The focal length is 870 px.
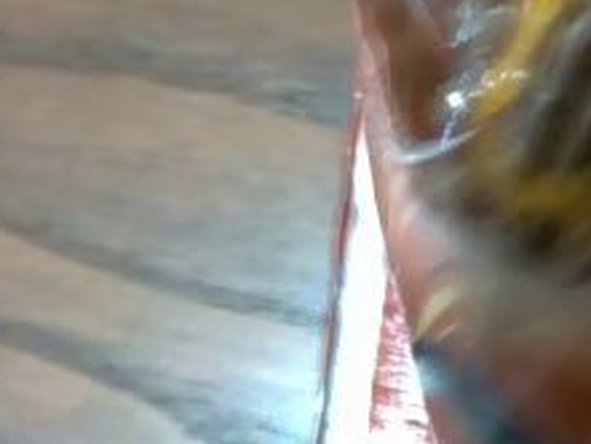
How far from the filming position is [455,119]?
2.54 inches

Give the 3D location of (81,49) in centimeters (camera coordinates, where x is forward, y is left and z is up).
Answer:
(10.9, 2.4, 2.0)

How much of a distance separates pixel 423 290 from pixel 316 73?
3.7 centimetres

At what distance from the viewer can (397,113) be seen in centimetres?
6.7

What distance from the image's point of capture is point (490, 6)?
2.47 inches

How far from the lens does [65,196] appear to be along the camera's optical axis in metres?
0.114

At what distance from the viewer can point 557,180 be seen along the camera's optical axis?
0.061m

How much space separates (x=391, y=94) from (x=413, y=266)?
0.013 metres

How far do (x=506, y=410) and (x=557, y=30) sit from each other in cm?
2.9

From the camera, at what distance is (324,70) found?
9.6 cm

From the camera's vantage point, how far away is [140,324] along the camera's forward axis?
0.113 m

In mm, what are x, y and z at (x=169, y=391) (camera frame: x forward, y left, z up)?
(114, 14, -21)

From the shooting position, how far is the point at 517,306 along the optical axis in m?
0.064

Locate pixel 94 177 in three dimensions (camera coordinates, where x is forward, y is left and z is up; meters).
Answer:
(0.112, 0.023, 0.005)

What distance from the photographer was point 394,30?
6.7cm

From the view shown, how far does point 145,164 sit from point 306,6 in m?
0.027
